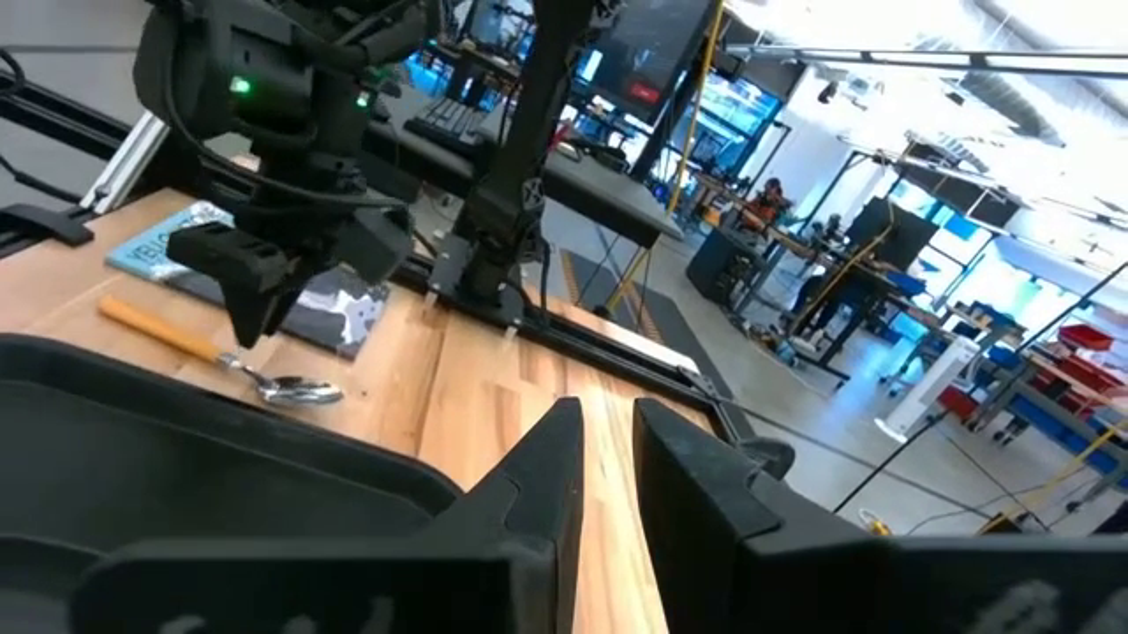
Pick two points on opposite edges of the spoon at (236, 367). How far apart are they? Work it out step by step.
Real span ≈ 17.3 cm
Edge pixels: (106, 316), (327, 404)
Span in the image = √((327 − 106)² + (404 − 316)²) = 238 px
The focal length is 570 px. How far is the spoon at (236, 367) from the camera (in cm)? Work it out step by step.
Depth = focal length × real span / span in the image = 570 × 17.3 / 238 = 41.4 cm
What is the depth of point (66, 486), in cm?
30.1
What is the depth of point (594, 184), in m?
1.171
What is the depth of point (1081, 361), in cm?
460.0
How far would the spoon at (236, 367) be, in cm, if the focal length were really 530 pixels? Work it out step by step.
Depth = focal length × real span / span in the image = 530 × 17.3 / 238 = 38.5 cm
